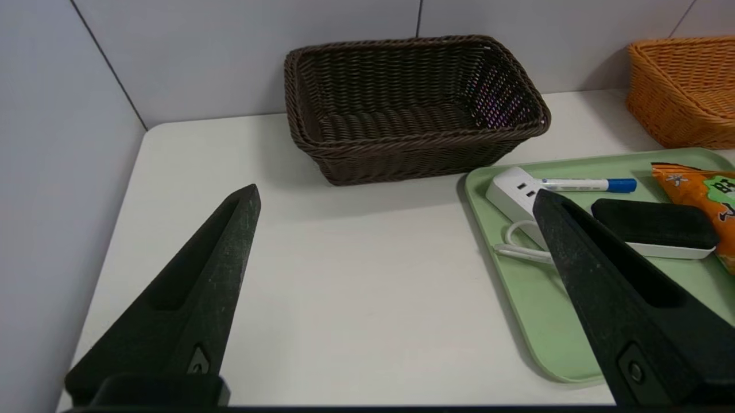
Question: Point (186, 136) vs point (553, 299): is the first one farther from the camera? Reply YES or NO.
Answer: YES

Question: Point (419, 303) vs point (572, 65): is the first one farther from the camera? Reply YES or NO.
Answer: NO

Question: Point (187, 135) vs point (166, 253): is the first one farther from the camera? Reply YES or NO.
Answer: YES

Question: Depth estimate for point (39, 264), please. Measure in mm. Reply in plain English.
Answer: From where the picture was taken, point (39, 264) is about 326 mm away.

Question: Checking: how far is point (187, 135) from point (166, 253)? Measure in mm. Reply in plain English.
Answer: The actual distance between point (187, 135) and point (166, 253) is close to 201 mm.

